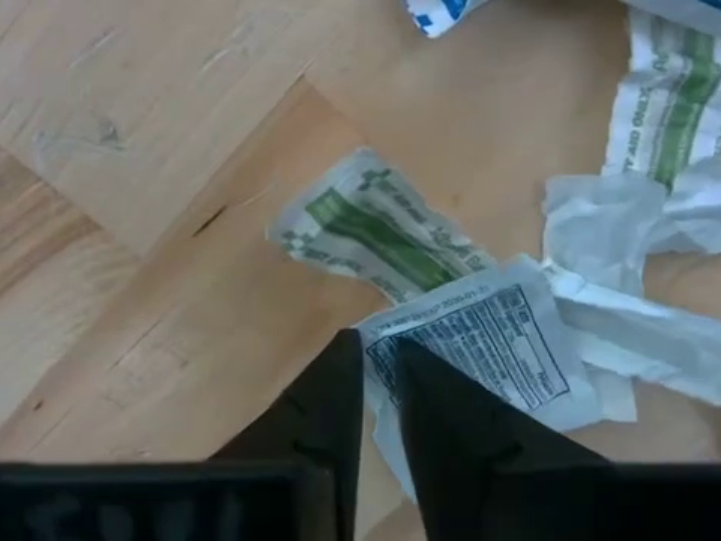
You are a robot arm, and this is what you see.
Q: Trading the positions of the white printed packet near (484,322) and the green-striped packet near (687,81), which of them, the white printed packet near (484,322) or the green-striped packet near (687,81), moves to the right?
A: The white printed packet.
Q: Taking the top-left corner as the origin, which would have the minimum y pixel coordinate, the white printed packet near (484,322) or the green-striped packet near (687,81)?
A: The green-striped packet.
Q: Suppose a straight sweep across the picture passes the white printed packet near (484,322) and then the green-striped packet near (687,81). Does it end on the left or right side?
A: Right.
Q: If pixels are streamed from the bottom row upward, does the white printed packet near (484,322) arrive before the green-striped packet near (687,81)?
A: Yes.
